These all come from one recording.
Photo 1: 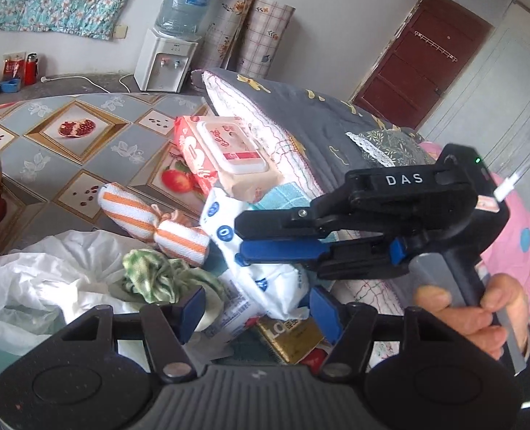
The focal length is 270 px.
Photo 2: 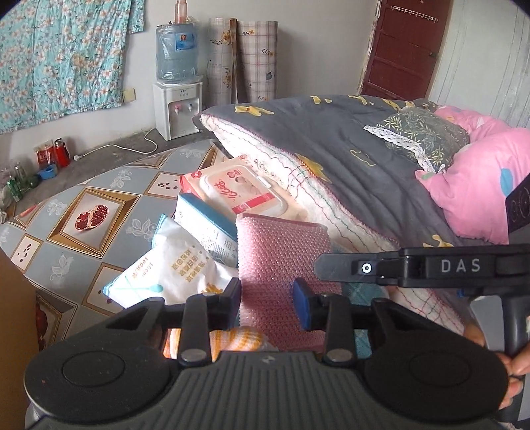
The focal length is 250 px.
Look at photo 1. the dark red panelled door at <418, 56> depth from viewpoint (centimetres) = 202.2
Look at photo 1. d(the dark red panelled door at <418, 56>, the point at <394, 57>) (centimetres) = 26.3
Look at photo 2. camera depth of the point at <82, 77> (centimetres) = 95.6
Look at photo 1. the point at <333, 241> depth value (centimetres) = 20.4
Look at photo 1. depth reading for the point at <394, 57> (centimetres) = 219.7
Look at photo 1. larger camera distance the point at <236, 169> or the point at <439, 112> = point at <439, 112>
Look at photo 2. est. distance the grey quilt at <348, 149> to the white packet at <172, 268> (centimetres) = 40.9
